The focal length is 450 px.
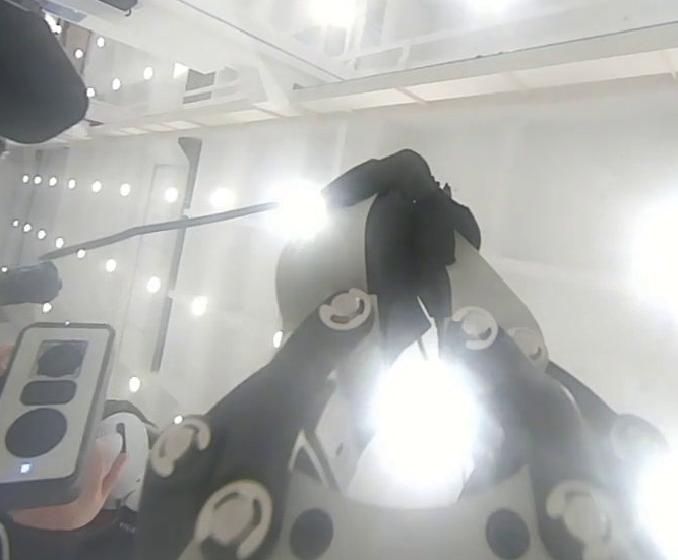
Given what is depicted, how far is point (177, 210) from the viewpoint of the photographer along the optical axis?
37.499 ft

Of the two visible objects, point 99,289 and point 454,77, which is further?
point 99,289

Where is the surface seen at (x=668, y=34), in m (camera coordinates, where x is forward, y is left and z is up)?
(3.792, -3.394, 2.530)

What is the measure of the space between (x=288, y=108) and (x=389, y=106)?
2.22 m

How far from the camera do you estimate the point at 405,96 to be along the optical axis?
701.8cm

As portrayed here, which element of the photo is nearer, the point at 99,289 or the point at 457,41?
the point at 457,41

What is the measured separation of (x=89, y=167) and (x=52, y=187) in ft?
2.88

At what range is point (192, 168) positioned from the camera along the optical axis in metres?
11.39

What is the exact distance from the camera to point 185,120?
10370mm

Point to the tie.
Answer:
(163, 228)

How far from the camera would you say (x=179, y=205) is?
11422mm

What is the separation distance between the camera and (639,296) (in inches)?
194.24

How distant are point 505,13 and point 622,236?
357.6 centimetres

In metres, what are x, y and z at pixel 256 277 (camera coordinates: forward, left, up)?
(9.227, 1.442, 0.159)

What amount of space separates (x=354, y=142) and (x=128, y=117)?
18.920ft

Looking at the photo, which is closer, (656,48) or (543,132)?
(656,48)

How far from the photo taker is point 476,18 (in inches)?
239.94

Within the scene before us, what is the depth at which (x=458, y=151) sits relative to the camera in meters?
6.66
